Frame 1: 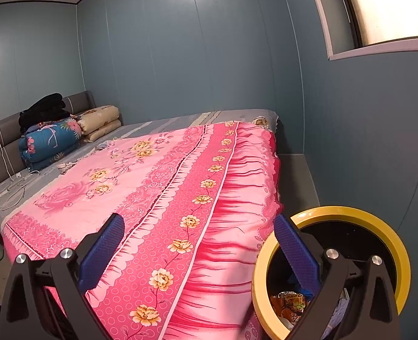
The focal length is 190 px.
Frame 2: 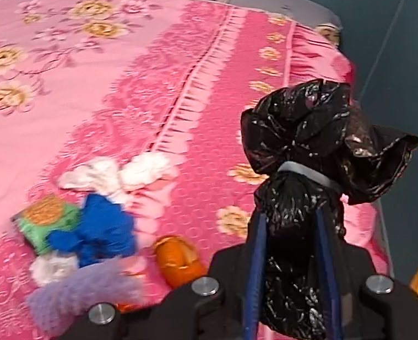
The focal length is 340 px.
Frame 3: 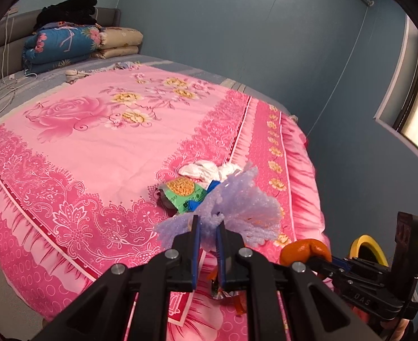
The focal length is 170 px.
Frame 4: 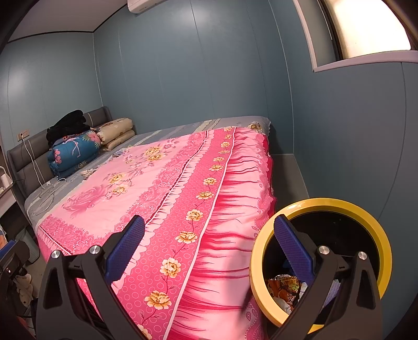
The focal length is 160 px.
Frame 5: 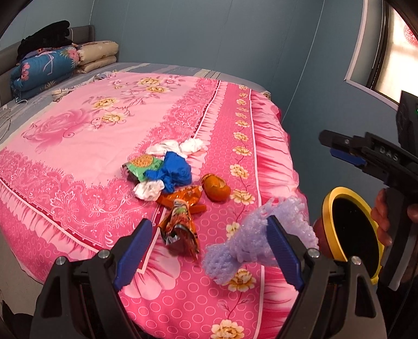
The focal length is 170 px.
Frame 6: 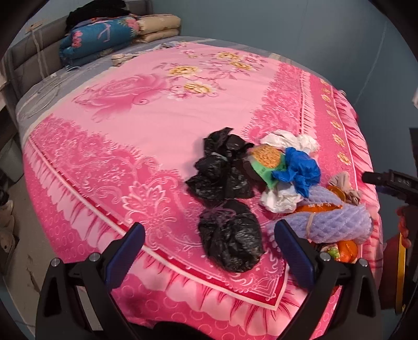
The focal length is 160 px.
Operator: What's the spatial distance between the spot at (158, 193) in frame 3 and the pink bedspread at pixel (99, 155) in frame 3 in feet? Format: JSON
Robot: {"answer_ft": 0.5}
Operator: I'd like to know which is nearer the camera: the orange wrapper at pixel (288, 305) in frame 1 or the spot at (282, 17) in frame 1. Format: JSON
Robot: {"answer": "orange wrapper at pixel (288, 305) in frame 1"}
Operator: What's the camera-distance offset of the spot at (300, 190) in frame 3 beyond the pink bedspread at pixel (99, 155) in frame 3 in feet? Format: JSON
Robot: {"answer_ft": 0.5}
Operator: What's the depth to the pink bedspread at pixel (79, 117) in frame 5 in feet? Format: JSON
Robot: {"answer_ft": 1.6}
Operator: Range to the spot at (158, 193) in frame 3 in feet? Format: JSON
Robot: {"answer_ft": 1.0}
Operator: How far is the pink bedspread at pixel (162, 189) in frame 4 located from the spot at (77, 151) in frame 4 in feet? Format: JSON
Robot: {"answer_ft": 4.3}
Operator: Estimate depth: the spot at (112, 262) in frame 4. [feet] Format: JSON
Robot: {"answer_ft": 0.2}
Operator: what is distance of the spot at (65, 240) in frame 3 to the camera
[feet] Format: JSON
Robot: {"answer_ft": 0.5}
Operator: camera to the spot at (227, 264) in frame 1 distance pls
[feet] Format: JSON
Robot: {"answer_ft": 1.0}
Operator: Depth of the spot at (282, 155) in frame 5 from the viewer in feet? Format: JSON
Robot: {"answer_ft": 1.7}
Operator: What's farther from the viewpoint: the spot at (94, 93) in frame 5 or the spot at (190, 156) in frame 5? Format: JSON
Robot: {"answer": "spot at (94, 93) in frame 5"}
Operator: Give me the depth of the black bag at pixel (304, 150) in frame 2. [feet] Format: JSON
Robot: {"answer_ft": 0.5}
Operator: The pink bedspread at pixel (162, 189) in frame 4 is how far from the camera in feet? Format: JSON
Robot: {"answer_ft": 2.0}
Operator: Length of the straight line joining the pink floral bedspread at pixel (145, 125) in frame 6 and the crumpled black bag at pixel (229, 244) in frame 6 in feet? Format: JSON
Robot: {"answer_ft": 0.9}
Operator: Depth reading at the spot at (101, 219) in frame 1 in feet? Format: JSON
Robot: {"answer_ft": 1.6}
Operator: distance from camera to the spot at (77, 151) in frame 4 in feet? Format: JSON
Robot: {"answer_ft": 3.9}
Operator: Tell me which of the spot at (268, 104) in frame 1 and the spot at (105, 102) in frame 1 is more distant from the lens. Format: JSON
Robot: {"answer": "spot at (105, 102) in frame 1"}
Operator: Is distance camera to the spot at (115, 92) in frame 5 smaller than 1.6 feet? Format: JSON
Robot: {"answer": false}
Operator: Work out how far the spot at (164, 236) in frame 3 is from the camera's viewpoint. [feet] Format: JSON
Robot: {"answer_ft": 0.4}
